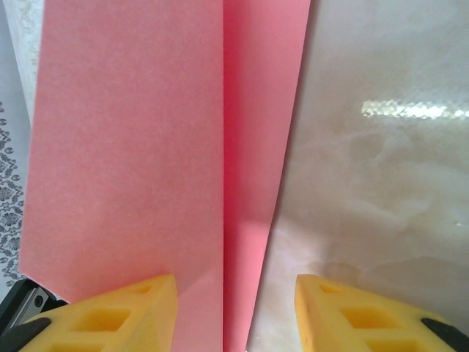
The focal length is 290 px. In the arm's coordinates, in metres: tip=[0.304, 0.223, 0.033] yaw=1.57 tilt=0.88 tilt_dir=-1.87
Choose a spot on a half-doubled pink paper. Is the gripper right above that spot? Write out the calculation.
Half-doubled pink paper: at (124, 198)
Going straight down, the gripper lands at: (284, 263)
Gap right in the picture ~ -0.023 m
Gap up in the picture ~ 0.031 m
Picture right, in the arm's axes = (cos(yaw), sin(yaw)) = (cos(1.57), sin(1.57)) = (0.001, 1.000)
Picture up, in the arm's axes = (-sin(yaw), cos(yaw)) = (-1.000, 0.001)
Move = gap right * picture right + gap up * picture up = -0.023 * (0.001, 1.000) + 0.031 * (-1.000, 0.001) = (-0.031, -0.023) m
Target = tip + move = (0.304, 0.223) + (-0.031, -0.023) = (0.273, 0.200) m
Length of the move = sqrt((-0.031)**2 + (-0.023)**2) = 0.039 m
Lined up (within 0.02 m)? 0.039 >= 0.02, so no
